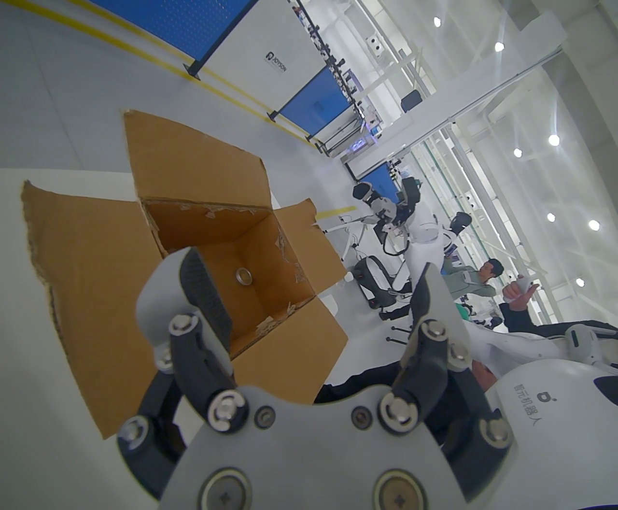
Input: need distance the tape roll at (x=245, y=276) to the spot at pixel (x=176, y=52)
[m] Number only.
Output: 2.58
Input: Give me the depth of the tape roll at (x=245, y=276). [m] Number only.
Output: 0.57
Input: Can you tell me whether the spot at pixel (x=430, y=389) or the spot at pixel (x=395, y=132) is closer to the camera?
Output: spot at pixel (x=430, y=389)
Input: please estimate depth for the spot at pixel (x=176, y=52)
[m] Number only.
Output: 1.97
Input: In this picture, how far from the camera is the spot at pixel (x=263, y=310)? [m] Number only.
Output: 0.58
Input: Ranking the spot at pixel (x=82, y=95) and the spot at pixel (x=469, y=196) by distance from the camera, which comes out farther?
Output: spot at pixel (x=469, y=196)
